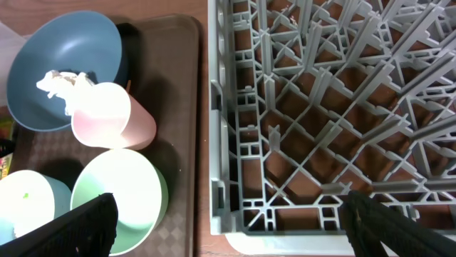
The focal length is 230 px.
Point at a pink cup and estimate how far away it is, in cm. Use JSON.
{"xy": [112, 123], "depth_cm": 29.6}
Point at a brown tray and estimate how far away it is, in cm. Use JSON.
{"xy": [160, 38], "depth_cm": 38.1}
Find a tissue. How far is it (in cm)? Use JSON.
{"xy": [68, 86], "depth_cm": 35.3}
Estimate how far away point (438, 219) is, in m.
0.239
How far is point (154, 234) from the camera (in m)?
0.296
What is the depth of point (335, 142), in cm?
28.2
